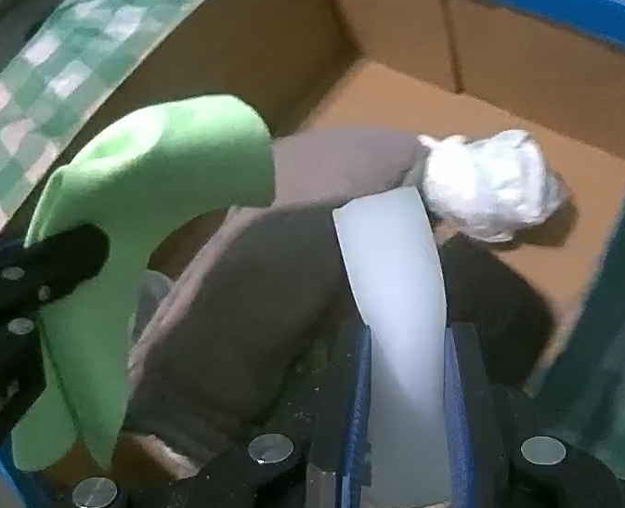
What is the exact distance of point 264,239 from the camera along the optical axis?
25.6 cm

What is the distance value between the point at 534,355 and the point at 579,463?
0.17 metres

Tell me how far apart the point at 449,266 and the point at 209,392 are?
11.2cm

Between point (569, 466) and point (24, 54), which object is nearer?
point (569, 466)

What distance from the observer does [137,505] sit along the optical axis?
76 mm

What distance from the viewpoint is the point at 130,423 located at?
8.82 inches

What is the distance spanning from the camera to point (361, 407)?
0.10 meters

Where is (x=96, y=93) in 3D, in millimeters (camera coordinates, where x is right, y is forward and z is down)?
(-185, 443, -128)

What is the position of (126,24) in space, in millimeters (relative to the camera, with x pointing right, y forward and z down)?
(-171, 462, -196)

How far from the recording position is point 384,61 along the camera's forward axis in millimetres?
353

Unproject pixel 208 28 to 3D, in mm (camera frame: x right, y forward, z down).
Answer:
(-58, 283, -117)

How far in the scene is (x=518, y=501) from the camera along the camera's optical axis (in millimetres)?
69

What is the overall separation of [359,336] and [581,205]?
210 mm

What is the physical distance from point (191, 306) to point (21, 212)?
95 mm

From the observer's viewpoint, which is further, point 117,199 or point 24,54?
point 24,54

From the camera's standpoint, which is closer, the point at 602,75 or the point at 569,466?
the point at 569,466

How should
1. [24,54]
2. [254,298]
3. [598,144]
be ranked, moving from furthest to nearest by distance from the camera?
1. [24,54]
2. [598,144]
3. [254,298]

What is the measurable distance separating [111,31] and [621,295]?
1.480 feet

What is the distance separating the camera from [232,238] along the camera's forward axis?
0.26 meters

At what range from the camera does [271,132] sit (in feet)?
1.17

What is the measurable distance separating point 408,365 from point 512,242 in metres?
0.18

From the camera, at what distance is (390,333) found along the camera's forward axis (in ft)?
0.39

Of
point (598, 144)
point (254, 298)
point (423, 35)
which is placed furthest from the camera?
point (423, 35)
